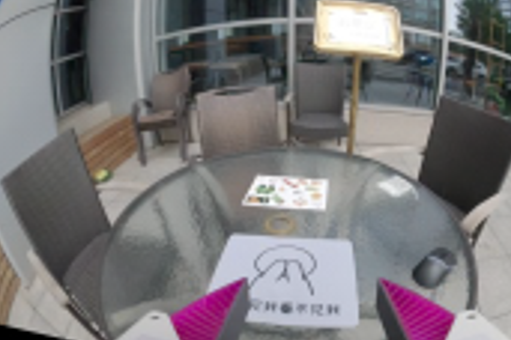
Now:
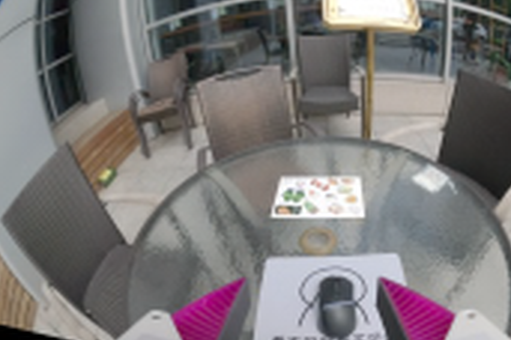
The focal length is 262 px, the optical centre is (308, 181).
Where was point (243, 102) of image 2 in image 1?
[237, 117]
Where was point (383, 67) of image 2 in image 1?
[378, 100]
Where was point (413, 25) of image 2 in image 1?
[396, 52]
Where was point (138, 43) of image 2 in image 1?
[147, 52]
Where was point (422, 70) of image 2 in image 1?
[416, 104]
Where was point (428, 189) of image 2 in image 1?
[390, 193]
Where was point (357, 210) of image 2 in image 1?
[319, 204]
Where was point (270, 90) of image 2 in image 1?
[262, 108]
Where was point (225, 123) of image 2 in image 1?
[218, 134]
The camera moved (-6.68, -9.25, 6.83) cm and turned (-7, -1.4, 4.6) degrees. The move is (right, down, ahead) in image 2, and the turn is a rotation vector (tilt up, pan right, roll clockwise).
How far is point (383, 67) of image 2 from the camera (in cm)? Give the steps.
Match in image 1: (378, 100)
Lens distortion: too large to triangulate
Depth ≈ 286.3 cm
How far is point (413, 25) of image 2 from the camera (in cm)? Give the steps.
Match in image 1: (396, 52)
Lens distortion: too large to triangulate
Depth ≈ 91.5 cm
